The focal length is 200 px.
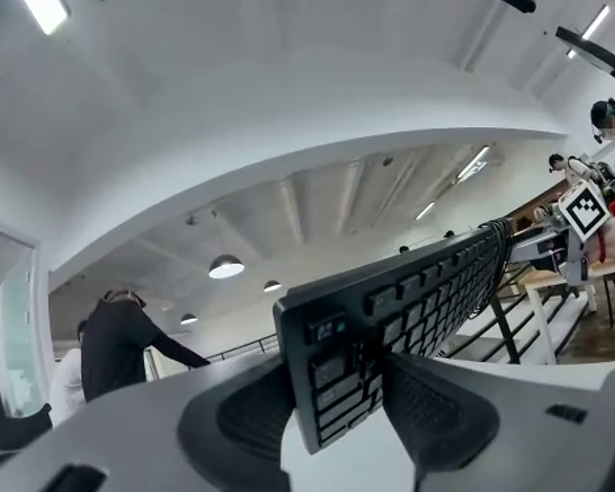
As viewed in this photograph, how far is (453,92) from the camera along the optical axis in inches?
63.64

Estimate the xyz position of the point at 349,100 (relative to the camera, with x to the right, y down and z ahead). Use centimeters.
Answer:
(35.2, -138.9, 163.6)

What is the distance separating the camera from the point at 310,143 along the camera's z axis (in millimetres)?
1528

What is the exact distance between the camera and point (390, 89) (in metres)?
1.643

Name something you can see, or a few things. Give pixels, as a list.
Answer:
- keyboard (409, 302)

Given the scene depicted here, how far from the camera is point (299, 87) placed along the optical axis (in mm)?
1726

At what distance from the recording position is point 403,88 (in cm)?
164.2

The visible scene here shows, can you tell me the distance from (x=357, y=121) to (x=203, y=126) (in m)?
1.444

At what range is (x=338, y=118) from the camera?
5.198 feet

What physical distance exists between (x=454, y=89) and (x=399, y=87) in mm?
780

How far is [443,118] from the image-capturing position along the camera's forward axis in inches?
59.30

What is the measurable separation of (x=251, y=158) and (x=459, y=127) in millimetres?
1960

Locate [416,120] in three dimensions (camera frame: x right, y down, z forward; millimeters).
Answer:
(967, -1205, 1520)

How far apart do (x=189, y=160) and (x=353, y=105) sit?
1545 mm

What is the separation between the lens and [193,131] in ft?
5.659
